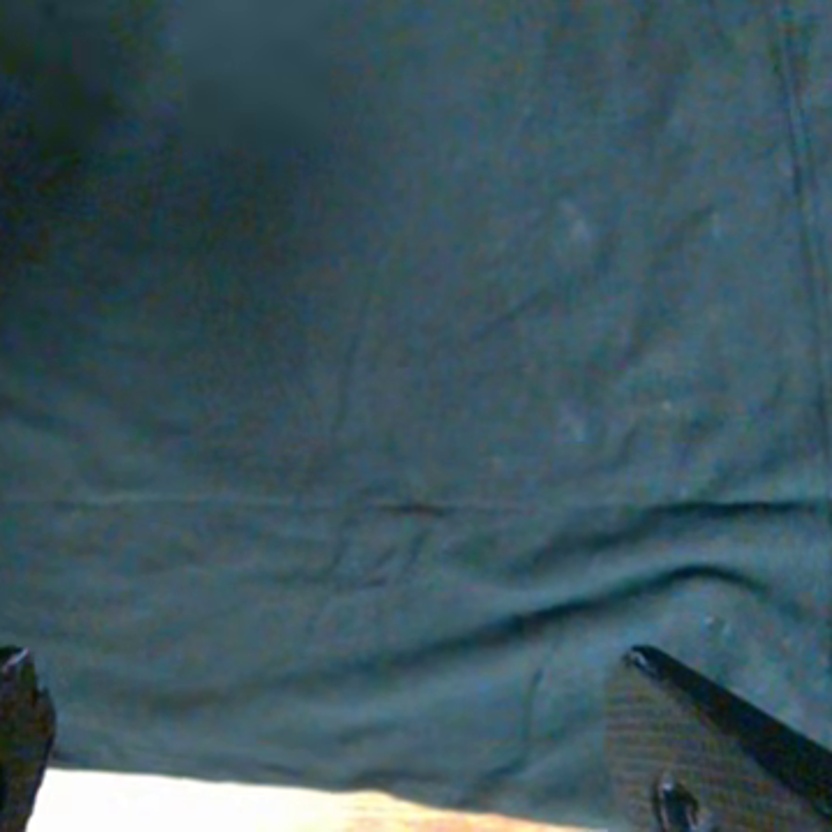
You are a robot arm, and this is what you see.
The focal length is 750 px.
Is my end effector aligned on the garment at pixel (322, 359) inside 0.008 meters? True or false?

false

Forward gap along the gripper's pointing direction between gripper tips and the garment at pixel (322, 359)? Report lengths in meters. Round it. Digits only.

0.17

